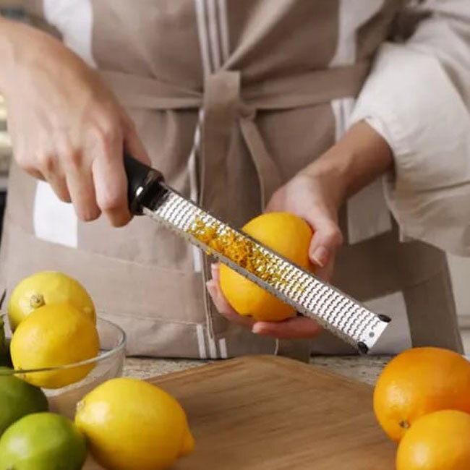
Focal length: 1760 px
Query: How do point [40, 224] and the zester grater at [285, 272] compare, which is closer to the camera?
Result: zester grater at [285, 272]
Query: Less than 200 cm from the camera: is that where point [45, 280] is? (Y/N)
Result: Y
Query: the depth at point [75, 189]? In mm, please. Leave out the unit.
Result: 1335
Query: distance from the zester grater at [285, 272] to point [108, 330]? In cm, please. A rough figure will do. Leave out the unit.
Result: 14
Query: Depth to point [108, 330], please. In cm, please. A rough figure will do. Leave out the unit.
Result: 133
